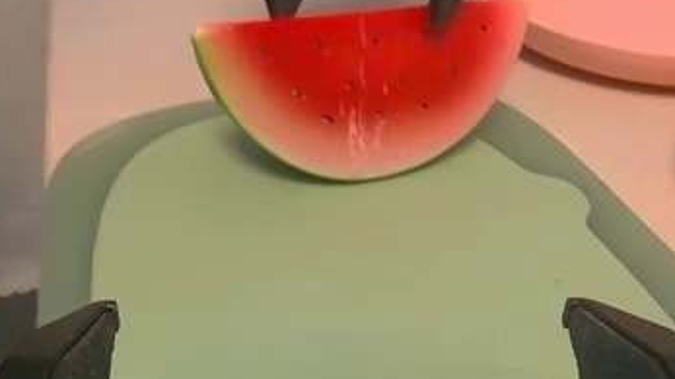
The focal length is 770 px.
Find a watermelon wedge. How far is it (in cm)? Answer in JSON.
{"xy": [353, 96], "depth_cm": 26.1}
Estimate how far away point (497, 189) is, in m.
0.27
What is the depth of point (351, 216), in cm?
26.2
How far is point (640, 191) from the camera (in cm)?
27.4
